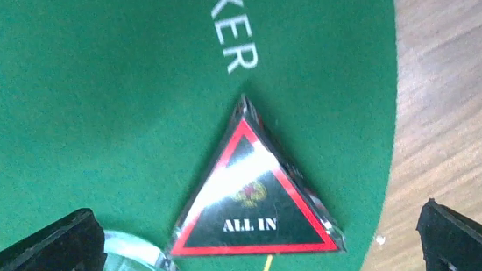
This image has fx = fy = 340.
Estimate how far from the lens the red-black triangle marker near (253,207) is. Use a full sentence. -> The camera's distance to the red-black triangle marker comes out to 117 millimetres.
